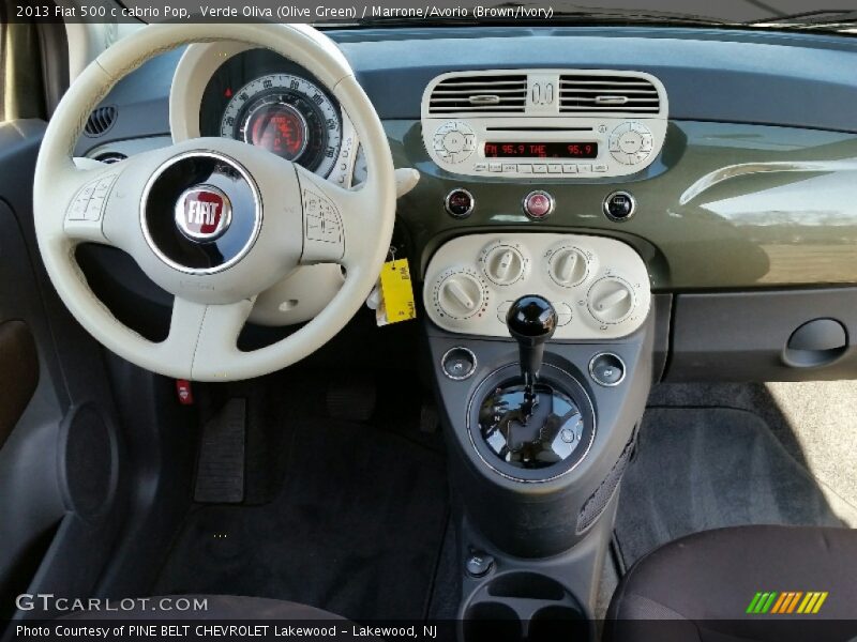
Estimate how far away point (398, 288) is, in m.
1.546
